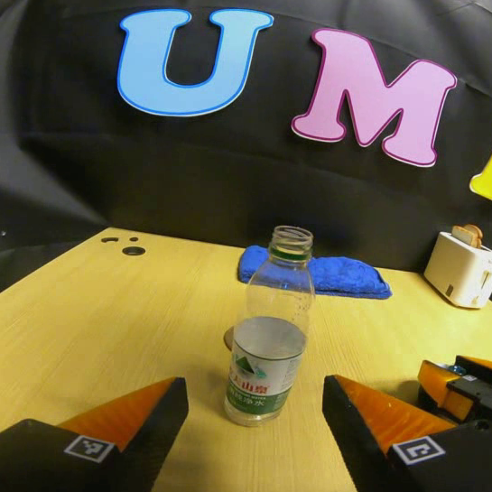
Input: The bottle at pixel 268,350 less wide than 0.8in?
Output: no
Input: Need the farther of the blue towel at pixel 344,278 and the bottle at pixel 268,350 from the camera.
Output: The blue towel, I'd say.
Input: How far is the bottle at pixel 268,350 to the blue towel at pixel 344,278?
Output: Around 43.3cm, point to point.
